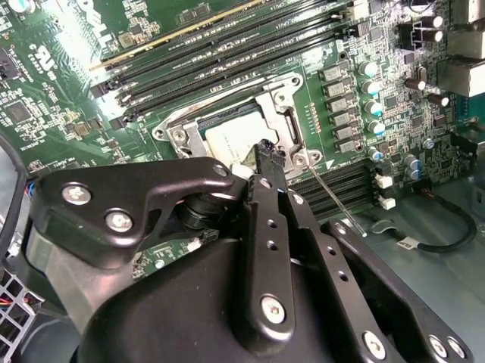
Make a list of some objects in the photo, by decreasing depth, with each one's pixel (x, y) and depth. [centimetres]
black cable: [471, 231], 18.7 cm
green motherboard: [338, 85], 18.5 cm

